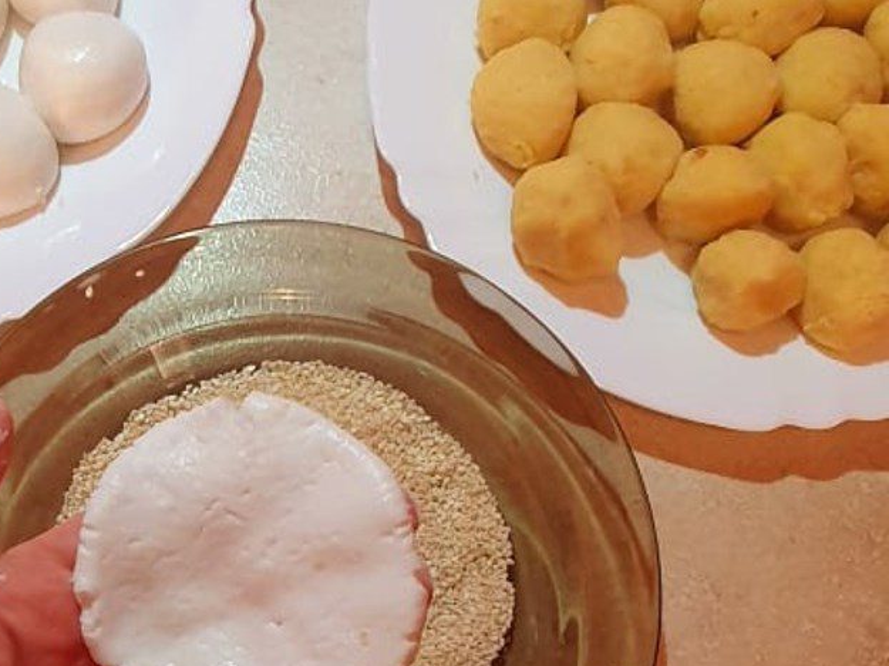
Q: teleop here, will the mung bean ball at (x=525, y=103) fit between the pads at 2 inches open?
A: Yes
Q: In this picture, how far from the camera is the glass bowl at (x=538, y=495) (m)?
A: Measured from the camera, the glass bowl at (x=538, y=495) is 0.506 metres away.
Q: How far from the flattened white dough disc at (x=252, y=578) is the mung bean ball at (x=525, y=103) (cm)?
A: Straight-line distance, the mung bean ball at (x=525, y=103) to the flattened white dough disc at (x=252, y=578): 15.8 centimetres.
